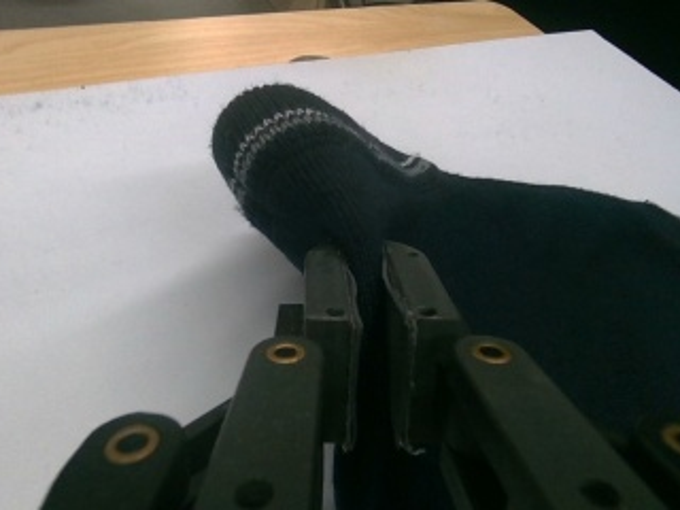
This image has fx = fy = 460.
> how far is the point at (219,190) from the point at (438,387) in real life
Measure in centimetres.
14.3
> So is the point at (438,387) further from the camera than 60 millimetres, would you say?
Yep.
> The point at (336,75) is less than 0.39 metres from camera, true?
Yep.
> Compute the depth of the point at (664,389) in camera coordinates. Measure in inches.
6.0
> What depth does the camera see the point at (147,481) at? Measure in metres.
0.050
